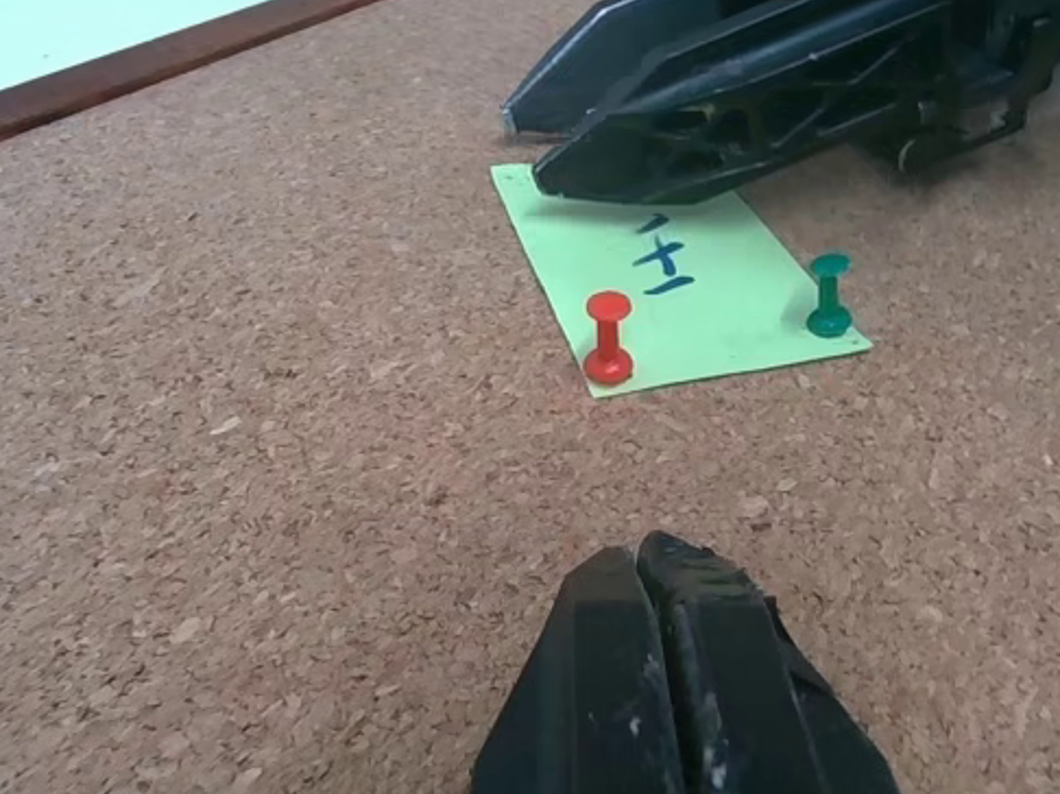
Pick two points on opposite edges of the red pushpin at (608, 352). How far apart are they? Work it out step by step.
True size ≈ 1.5 cm
Endpoints: (608, 291), (608, 385)
Size in the image = 385 - 291 = 94 px
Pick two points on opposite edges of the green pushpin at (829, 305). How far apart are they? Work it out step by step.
True size ≈ 1.4 cm
Endpoints: (829, 254), (829, 337)
Size in the image = 337 - 254 = 83 px
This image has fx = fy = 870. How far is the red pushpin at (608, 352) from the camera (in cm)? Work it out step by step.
Depth = focal length · true size / size in the image = 870 · 1.5 / 94 = 13.9 cm
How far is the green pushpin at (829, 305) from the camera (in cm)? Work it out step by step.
Depth = focal length · true size / size in the image = 870 · 1.4 / 83 = 14.7 cm
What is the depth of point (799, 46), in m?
0.153
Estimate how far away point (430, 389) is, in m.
0.137
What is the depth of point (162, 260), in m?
0.158
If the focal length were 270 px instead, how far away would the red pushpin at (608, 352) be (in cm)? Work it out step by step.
Depth = focal length · true size / size in the image = 270 · 1.5 / 94 = 4.3 cm
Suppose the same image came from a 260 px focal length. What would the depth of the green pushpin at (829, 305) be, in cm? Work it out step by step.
Depth = focal length · true size / size in the image = 260 · 1.4 / 83 = 4.4 cm
